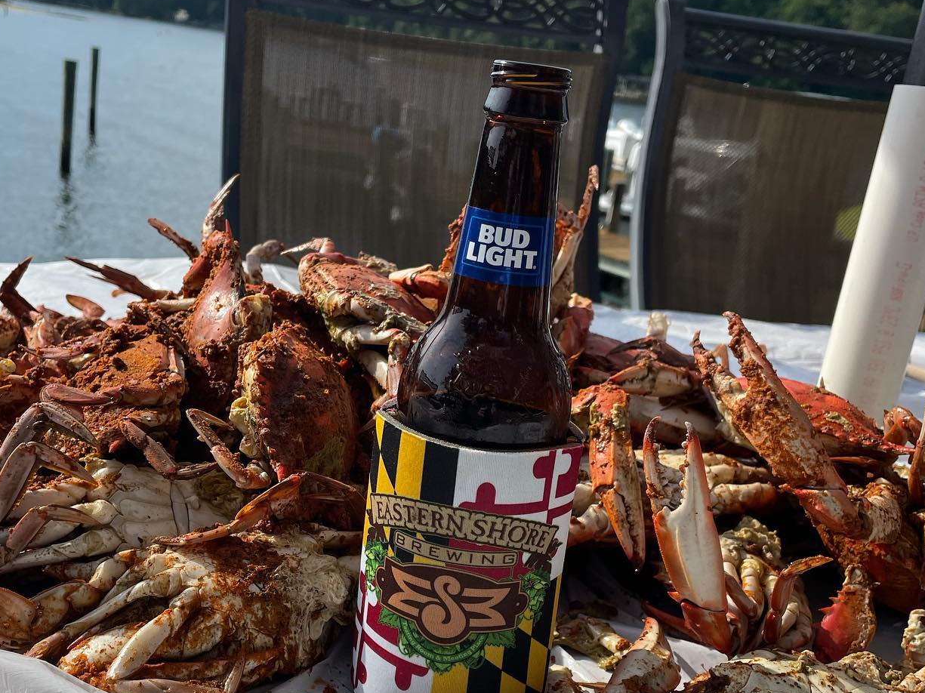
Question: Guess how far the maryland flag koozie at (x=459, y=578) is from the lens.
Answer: Looks like 57.4 centimetres.

